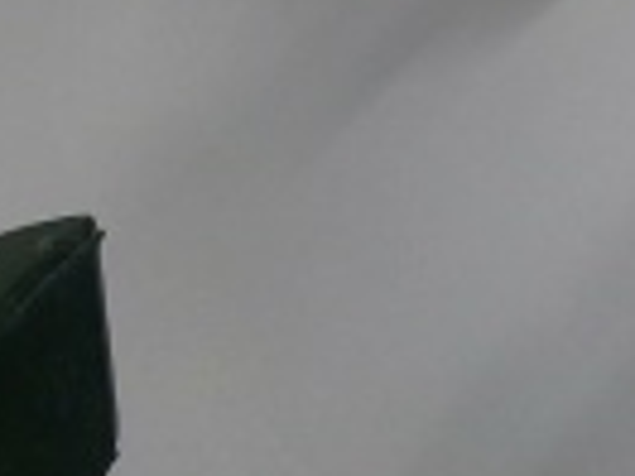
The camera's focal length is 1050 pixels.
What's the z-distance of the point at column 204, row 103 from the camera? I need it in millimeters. 229mm
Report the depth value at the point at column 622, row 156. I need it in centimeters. 19cm
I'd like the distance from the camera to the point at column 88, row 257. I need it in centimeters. 9cm
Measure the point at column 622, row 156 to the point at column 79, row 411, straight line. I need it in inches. 5in
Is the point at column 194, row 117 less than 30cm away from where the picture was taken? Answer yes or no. yes
